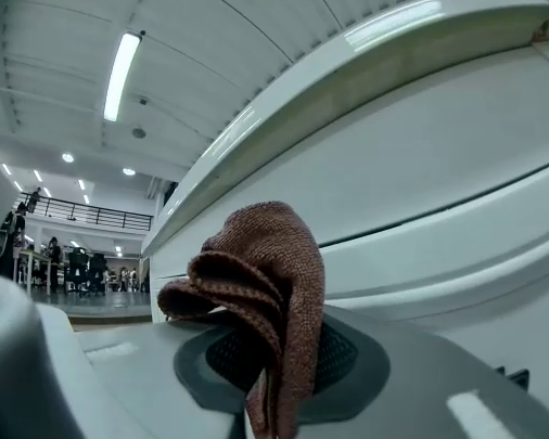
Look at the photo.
Input: The point at [188, 240] is how far from the camera?
Output: The point at [188, 240] sits 29 cm from the camera.
Input: Can you tell how far the point at [399, 91] is from the camera?
Output: Looking through the camera, the point at [399, 91] is about 8 cm away.
Input: How far is the cloth near [271, 265] from me, looking through this camera?
Output: Relative to the camera, the cloth near [271, 265] sits at a depth of 8 cm.
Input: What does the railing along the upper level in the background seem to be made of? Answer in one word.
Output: Metal
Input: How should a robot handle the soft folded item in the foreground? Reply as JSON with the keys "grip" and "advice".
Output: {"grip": "pinch a fold", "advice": "Close firmly enough that the fabric doesn't slip, and move it clear of nearby edges so it doesn't snag."}
Input: For this image, determine the depth of the point at [226, 99].
Output: The distance from the camera to the point at [226, 99] comes out to 196 cm.
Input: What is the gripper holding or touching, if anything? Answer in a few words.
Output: A brown cloth
